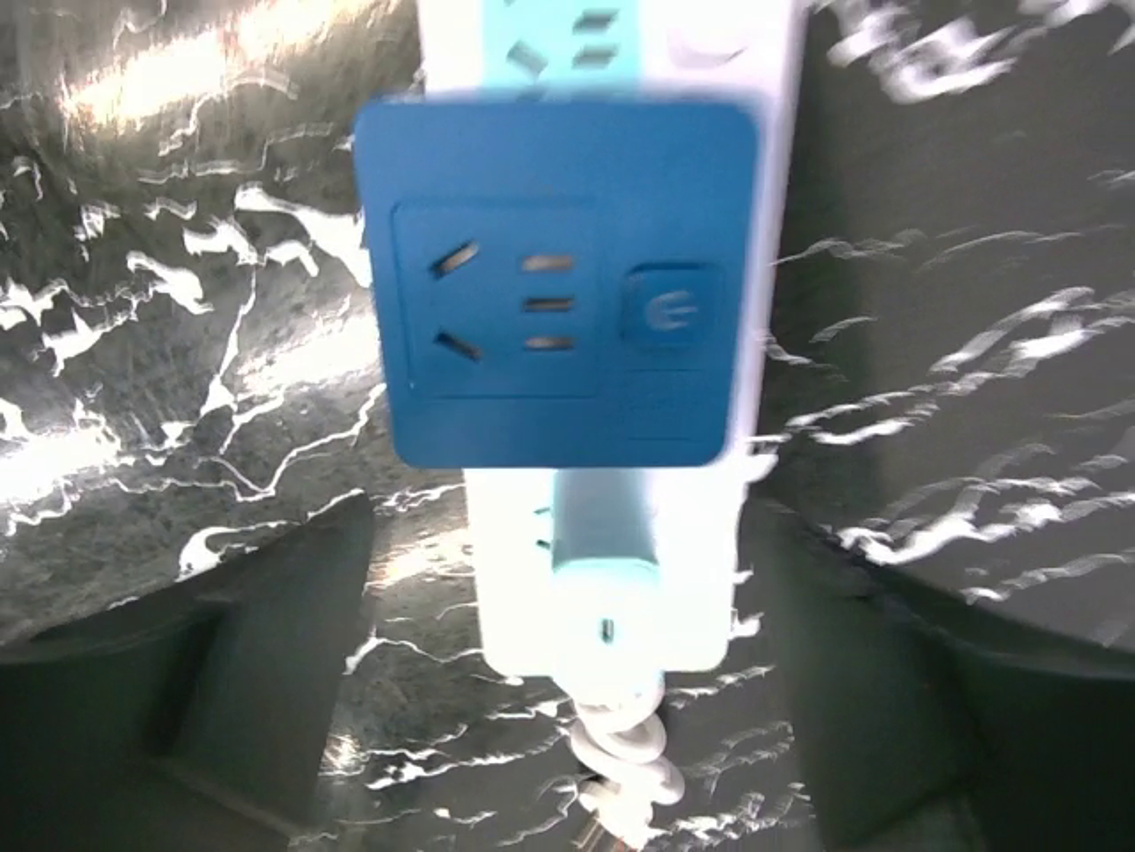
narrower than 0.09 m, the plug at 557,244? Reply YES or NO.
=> YES.
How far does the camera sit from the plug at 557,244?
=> Close to 0.102 m.
